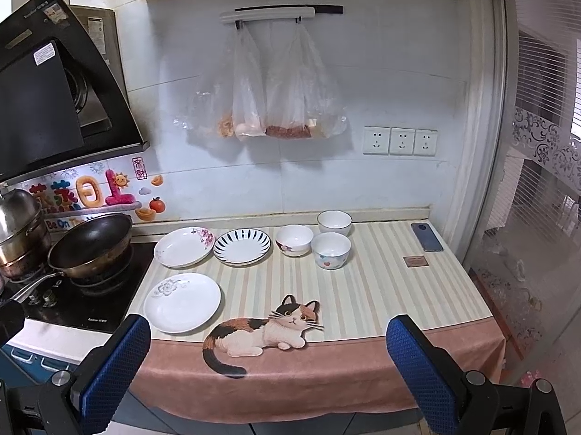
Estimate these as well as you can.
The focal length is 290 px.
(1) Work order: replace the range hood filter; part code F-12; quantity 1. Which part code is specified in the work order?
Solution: F-12
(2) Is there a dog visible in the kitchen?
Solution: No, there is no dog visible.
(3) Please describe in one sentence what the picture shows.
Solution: The picture shows a kitchen counter with tableware on a striped covering, beside a stove with cookware, with plastic bags hanging on the wall and two gripper arms in the foreground.
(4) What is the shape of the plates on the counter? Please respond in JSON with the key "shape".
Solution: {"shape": "round"}
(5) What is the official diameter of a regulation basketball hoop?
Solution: 18 inches (about 46 cm)
